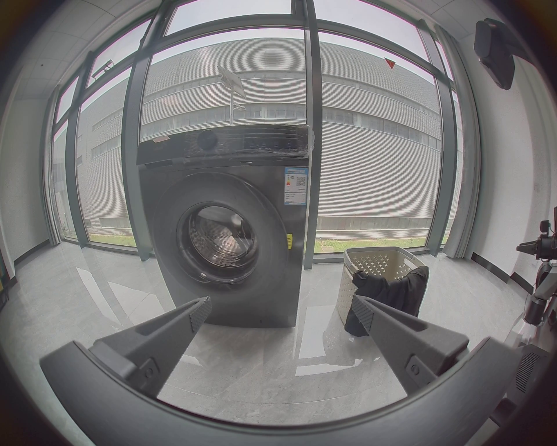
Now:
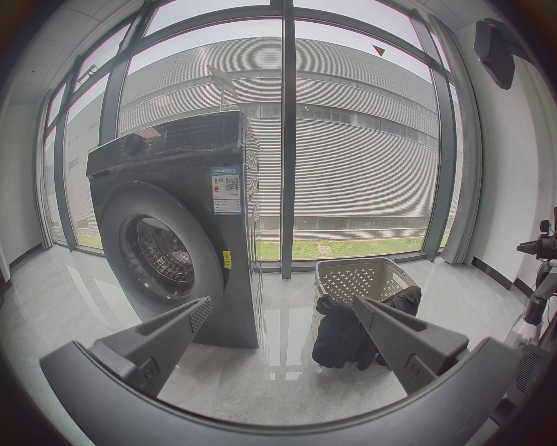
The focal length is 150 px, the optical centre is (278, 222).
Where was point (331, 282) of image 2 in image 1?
[357, 265]
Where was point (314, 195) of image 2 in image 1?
[333, 194]
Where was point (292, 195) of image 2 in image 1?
[317, 193]
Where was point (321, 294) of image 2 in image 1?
[354, 271]
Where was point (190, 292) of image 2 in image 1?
[245, 276]
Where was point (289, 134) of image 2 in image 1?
[315, 139]
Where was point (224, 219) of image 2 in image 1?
[291, 208]
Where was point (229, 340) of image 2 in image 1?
[271, 320]
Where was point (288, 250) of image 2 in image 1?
[311, 243]
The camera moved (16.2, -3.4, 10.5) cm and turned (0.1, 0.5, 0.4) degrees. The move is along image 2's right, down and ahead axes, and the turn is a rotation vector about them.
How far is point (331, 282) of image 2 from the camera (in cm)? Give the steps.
Same point in image 1: (357, 265)
Lens distortion: too large to triangulate
Estimated depth ≈ 62.7 cm
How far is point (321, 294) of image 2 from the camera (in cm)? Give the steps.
Same point in image 1: (354, 271)
Lens distortion: too large to triangulate
Estimated depth ≈ 44.7 cm
